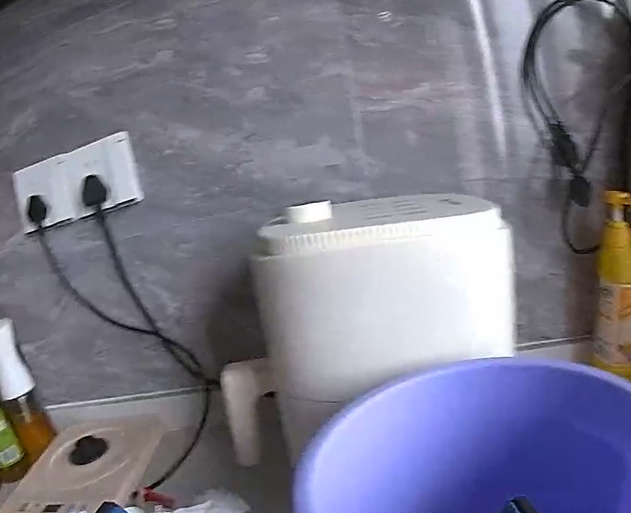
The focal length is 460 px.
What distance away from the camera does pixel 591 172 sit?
0.488m

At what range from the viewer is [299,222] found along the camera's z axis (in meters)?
0.368

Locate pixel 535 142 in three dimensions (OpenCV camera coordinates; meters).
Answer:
(0.255, -0.148, 0.495)

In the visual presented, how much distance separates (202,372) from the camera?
56.4 cm

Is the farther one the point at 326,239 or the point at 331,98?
the point at 331,98

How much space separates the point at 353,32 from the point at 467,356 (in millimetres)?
374

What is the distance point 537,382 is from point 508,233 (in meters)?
0.110

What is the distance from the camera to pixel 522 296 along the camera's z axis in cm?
53.2

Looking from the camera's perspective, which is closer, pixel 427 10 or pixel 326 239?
pixel 326 239

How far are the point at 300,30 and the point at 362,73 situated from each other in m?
0.085

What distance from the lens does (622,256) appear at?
444mm

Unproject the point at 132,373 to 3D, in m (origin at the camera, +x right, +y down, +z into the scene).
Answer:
(-0.245, 0.147, 0.568)

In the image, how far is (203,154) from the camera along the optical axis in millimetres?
512

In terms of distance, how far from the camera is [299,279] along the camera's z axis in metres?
0.305

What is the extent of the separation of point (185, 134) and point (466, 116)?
314 mm

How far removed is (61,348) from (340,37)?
20.93 inches

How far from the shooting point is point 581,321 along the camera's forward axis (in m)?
0.532

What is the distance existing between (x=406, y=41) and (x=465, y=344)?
354mm

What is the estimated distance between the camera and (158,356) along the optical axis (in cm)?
56.2

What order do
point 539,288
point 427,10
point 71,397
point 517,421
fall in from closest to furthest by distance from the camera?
point 517,421, point 427,10, point 539,288, point 71,397

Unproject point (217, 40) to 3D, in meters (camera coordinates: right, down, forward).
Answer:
(-0.108, -0.255, 0.485)

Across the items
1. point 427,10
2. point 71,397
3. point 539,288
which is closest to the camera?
point 427,10

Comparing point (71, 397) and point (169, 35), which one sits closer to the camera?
point (169, 35)
